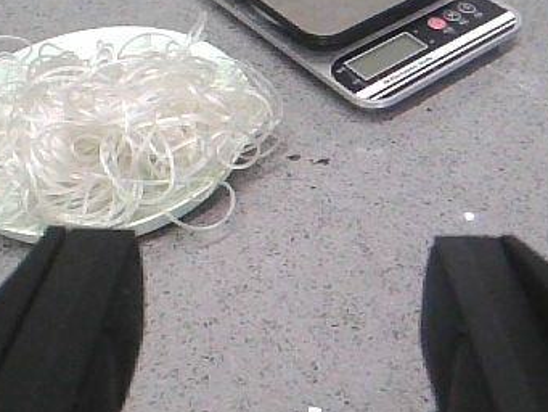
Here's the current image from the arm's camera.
<question>Which is nearest the camera out of pixel (302, 58) and pixel (408, 306)? Answer in a sentence.</question>
<answer>That's pixel (408, 306).</answer>
<question>which is deeper pixel (4, 24) or pixel (397, 195)
Tell me briefly.</question>
<answer>Pixel (4, 24), by depth.</answer>
<question>Report the depth value at pixel (79, 242). Answer in a sentence.</question>
<answer>Its depth is about 108 millimeters.</answer>
<question>closer one? pixel (535, 329) / pixel (254, 166)
Answer in a sentence.</question>
<answer>Pixel (535, 329) sits closer.</answer>
<question>Roughly how far is pixel (535, 329) from pixel (408, 306) in the actual scene? Tell me briefly.</question>
<answer>Somewhere around 298 millimeters.</answer>
